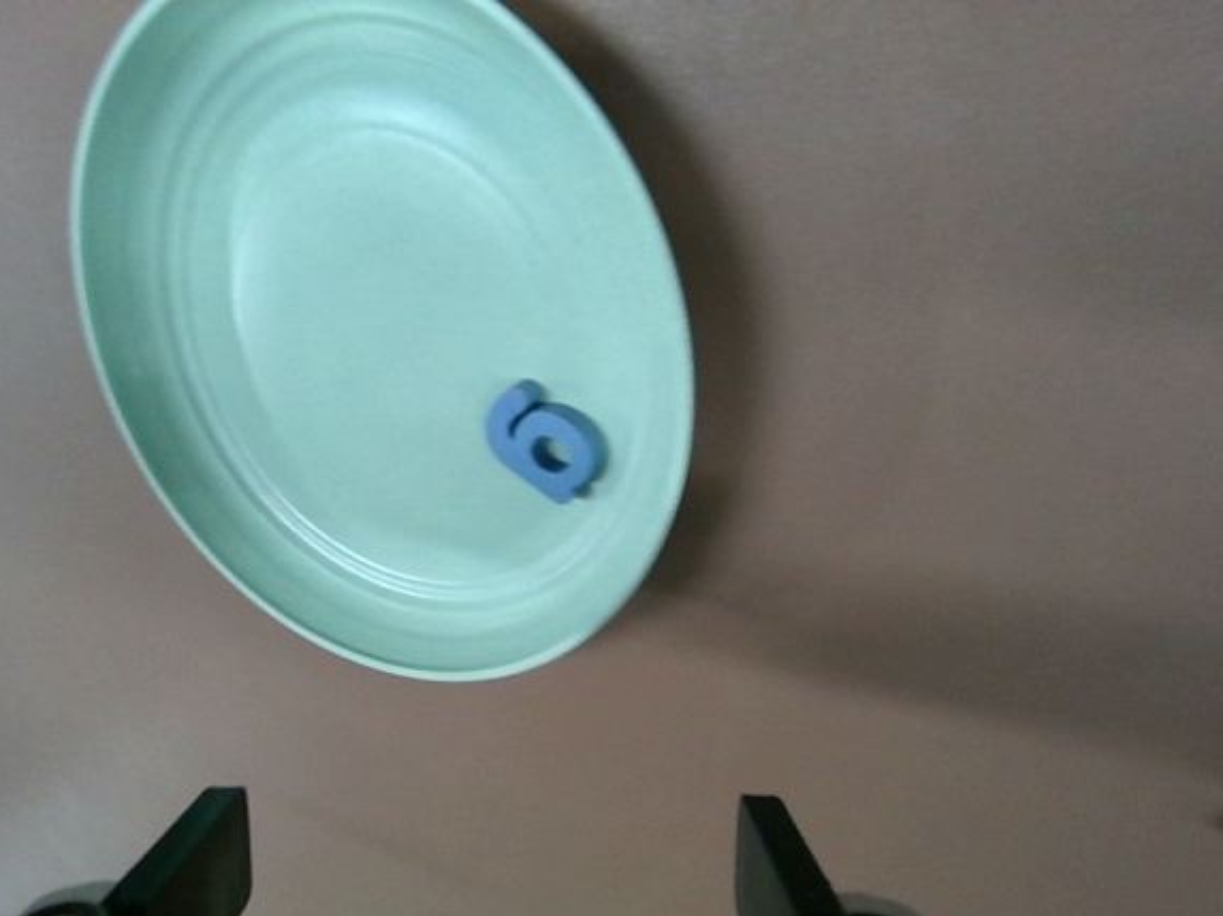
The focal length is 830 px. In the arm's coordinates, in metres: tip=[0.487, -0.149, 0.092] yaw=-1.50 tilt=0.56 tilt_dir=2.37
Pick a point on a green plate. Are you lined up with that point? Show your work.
Green plate: at (338, 278)
Where the gripper would land: (651, 598)
Offset right in the image ≈ -0.097 m
Offset up in the image ≈ 0.087 m
Image right, in the arm's axes = (cos(yaw), sin(yaw)) = (cos(-1.50), sin(-1.50)) = (0.071, -0.997)
Image up, in the arm's axes = (-sin(yaw), cos(yaw)) = (0.997, 0.071)
Move = offset right · image right + offset up · image up = -0.097 · (0.071, -0.997) + 0.087 · (0.997, 0.071) = (0.080, 0.103) m
Goal = tip + move = (0.487, -0.149) + (0.080, 0.103) = (0.567, -0.046) m
Length of the move = √(0.080² + 0.103²) = 0.130 m
Lined up (within 0.02 m)? 0.130 ≥ 0.02, so no
